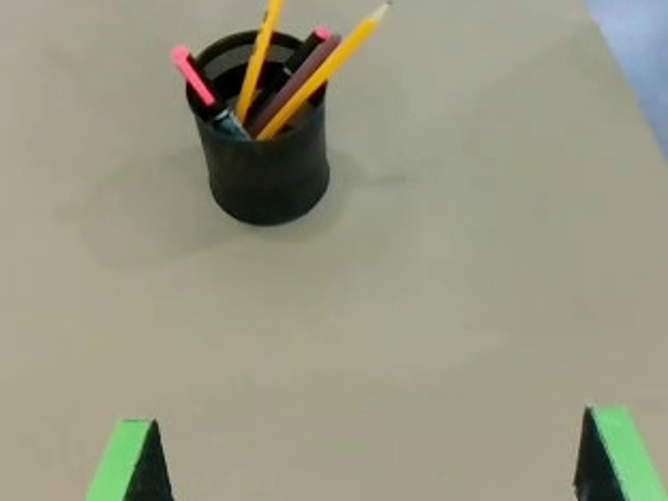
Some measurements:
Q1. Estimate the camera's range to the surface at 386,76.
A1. 56.6 centimeters

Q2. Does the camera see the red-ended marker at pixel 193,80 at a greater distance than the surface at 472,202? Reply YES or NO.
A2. NO

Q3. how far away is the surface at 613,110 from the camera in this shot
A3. 55.2 centimeters

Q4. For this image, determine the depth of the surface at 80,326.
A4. 47.9 centimeters

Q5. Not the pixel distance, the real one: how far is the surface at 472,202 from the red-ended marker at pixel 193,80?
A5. 20.4 centimeters

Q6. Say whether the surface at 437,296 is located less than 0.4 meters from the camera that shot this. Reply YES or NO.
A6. NO

